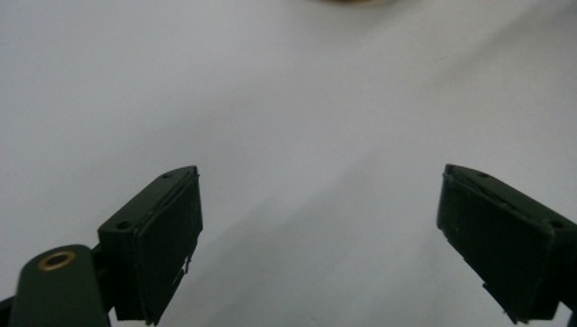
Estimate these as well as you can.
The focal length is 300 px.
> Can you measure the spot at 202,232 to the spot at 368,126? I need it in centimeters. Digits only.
10.0
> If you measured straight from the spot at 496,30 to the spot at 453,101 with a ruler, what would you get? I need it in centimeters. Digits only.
8.1
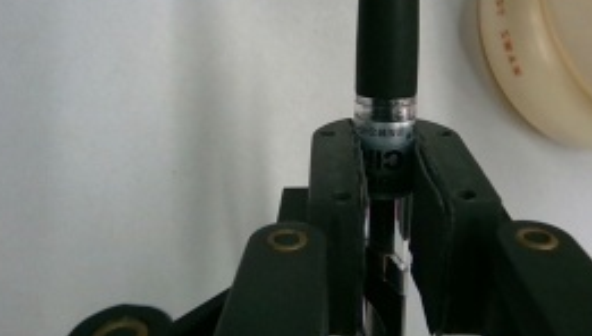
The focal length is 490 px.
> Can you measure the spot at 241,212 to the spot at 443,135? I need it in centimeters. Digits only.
7.9
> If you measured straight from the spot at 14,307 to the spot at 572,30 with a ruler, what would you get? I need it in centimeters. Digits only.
18.0
